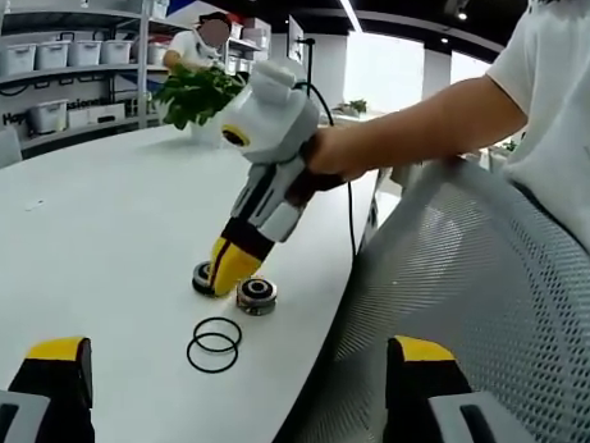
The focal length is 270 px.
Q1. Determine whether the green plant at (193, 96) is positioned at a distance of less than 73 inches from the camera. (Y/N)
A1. Y

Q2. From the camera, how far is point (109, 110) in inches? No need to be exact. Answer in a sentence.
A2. The camera is separated from point (109, 110) by 78 inches.

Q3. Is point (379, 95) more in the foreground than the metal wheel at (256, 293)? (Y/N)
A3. N

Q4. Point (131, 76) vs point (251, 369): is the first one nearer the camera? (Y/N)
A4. N

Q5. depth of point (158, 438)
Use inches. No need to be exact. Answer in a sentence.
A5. The photo places point (158, 438) at a depth of 5 inches.

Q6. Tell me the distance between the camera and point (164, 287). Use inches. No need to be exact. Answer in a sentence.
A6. Seen from the camera, point (164, 287) lies at a depth of 11 inches.

